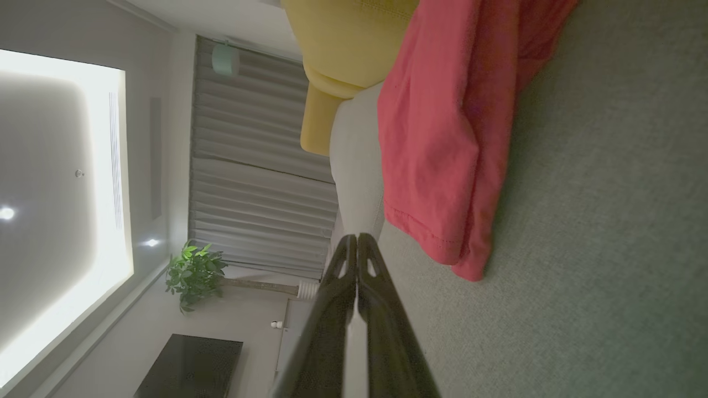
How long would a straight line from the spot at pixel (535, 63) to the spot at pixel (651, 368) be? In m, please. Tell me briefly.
Looks like 0.17 meters.

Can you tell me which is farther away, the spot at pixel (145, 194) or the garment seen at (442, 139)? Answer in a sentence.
The spot at pixel (145, 194) lies farther out.

